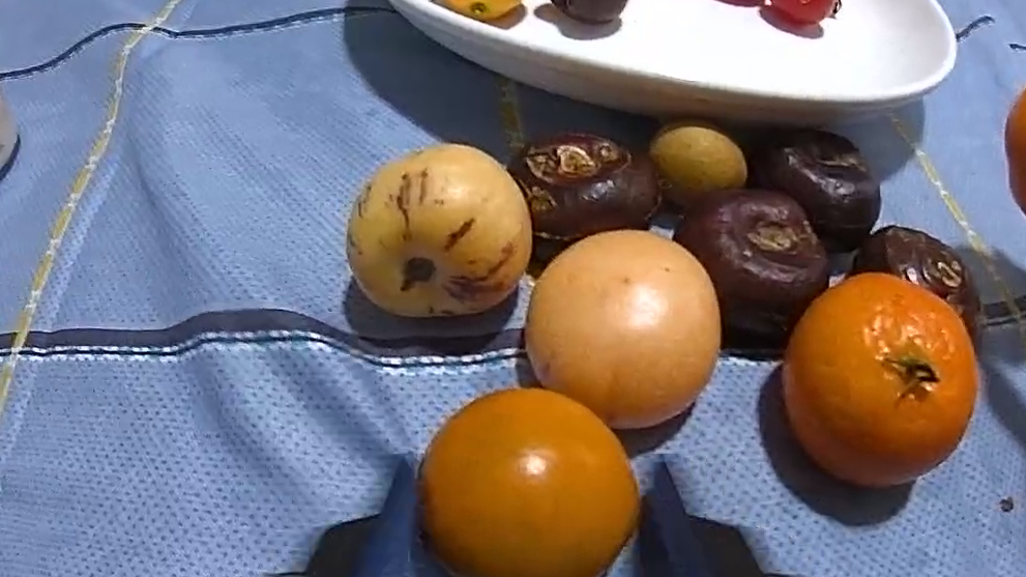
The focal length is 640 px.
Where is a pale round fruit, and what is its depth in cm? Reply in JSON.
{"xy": [624, 328], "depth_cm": 12.3}
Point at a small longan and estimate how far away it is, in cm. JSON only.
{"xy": [699, 163], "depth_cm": 16.2}
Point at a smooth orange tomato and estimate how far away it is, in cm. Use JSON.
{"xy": [528, 494], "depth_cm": 9.4}
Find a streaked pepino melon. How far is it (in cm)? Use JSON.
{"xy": [438, 230], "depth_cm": 12.7}
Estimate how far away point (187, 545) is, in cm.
11.4
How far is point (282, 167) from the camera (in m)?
0.18
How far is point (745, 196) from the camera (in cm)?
15.7
